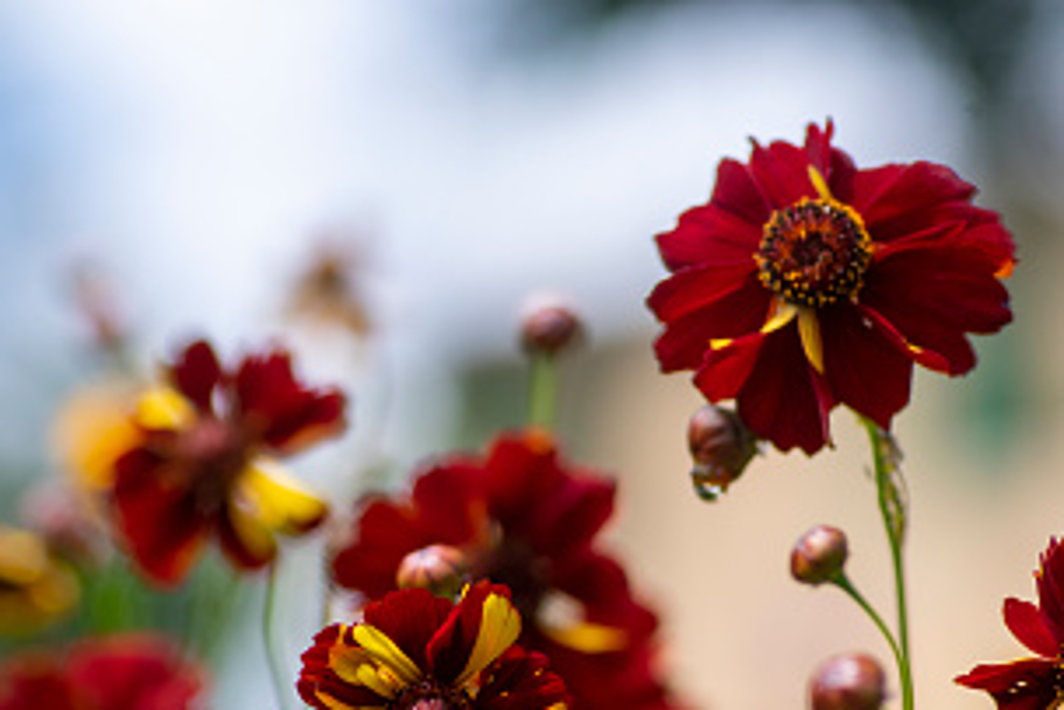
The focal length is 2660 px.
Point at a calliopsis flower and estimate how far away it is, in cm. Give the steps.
Position in the image: (827, 285)
Edges: (663, 323), (1013, 246)
Apparent size = sqrt((1013 - 663)^2 + (323 - 246)^2) = 358 px
Physical size: about 3.2 cm
Depth = focal length * physical size / apparent size = 2660 * 3.2 / 358 = 23.8 cm
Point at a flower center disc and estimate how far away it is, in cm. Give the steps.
Position in the image: (813, 253)
Edges: (757, 264), (873, 246)
Apparent size = sqrt((873 - 757)^2 + (264 - 246)^2) = 117 px
Physical size: about 1.0 cm
Depth = focal length * physical size / apparent size = 2660 * 1.0 / 117 = 22.7 cm
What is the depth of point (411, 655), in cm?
23.0
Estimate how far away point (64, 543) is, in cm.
36.7
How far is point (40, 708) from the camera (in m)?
0.324
